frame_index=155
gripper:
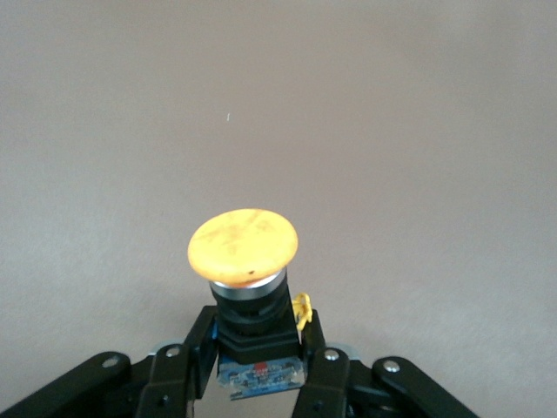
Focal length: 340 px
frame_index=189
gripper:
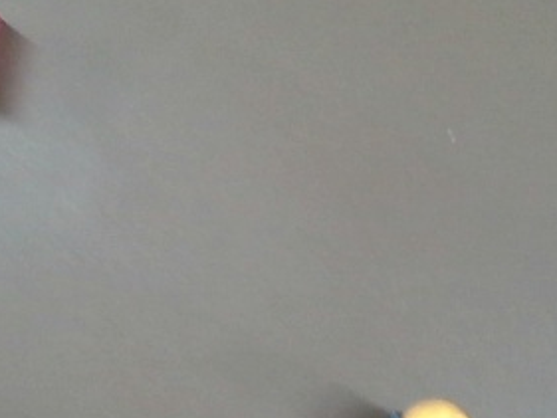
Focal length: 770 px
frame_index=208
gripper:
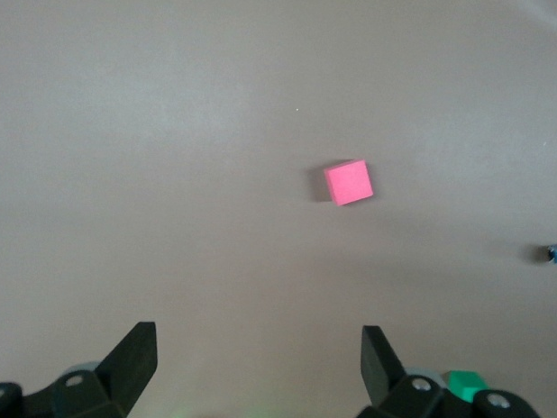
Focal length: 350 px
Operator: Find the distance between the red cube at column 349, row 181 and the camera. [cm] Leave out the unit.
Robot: 55.8
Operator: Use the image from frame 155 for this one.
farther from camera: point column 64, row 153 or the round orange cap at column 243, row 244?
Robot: point column 64, row 153
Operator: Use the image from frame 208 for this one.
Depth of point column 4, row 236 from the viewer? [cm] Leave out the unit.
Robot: 63.9
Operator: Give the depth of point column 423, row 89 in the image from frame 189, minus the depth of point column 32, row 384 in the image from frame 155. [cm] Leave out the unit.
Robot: 29.4
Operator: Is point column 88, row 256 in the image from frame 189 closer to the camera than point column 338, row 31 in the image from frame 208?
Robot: yes
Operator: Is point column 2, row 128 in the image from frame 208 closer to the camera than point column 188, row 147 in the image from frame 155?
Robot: no
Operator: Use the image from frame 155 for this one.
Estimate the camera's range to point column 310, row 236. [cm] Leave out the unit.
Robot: 26.0
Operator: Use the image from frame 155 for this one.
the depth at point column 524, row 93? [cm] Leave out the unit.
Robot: 30.8
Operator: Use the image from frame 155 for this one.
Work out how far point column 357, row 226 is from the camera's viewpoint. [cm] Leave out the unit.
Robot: 26.2
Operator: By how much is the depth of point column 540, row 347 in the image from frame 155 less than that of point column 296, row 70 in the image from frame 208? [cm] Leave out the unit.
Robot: 36.6
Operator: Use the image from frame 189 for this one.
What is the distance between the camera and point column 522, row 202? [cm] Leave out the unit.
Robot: 49.2
